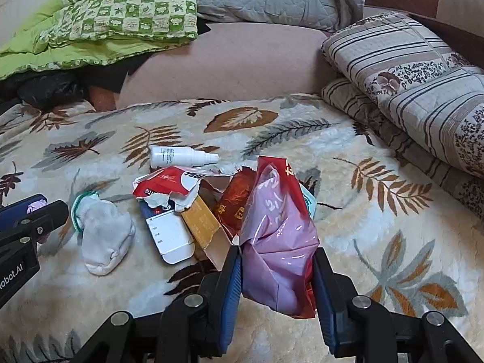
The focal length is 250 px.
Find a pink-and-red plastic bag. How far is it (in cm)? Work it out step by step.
Pixel: (280, 242)
Endpoints: (239, 234), (318, 239)
Size in pixels = sqrt((318 - 239)**2 + (239 - 234)**2) = 79 px
Real size ~ 3.4 cm
Distance from the camera = focal length * real size / size in pixels = 250 * 3.4 / 79 = 10.8 cm
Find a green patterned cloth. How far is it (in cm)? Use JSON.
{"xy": [135, 5], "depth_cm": 41.2}
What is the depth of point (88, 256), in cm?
16.9
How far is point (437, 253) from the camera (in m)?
0.245
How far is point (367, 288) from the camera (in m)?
0.212
